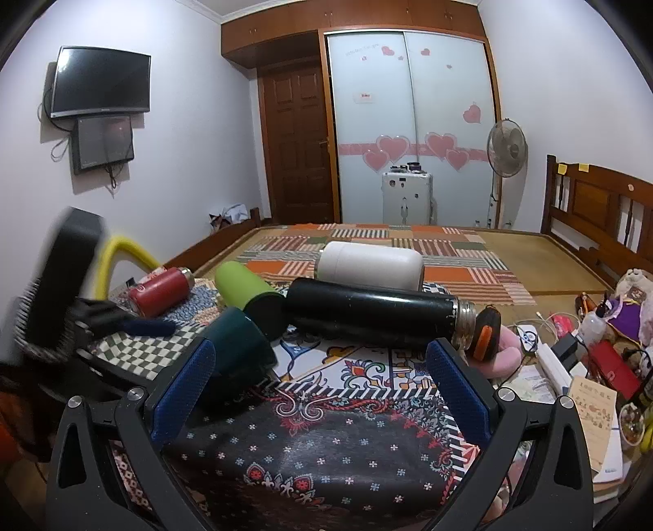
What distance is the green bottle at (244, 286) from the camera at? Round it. 1 foot
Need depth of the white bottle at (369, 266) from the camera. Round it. 1 foot
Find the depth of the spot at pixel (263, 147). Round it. 9 feet
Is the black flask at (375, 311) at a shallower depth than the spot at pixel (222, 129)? Yes
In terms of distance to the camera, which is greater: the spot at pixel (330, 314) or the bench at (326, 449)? The spot at pixel (330, 314)
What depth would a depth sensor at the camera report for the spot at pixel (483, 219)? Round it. 6 feet
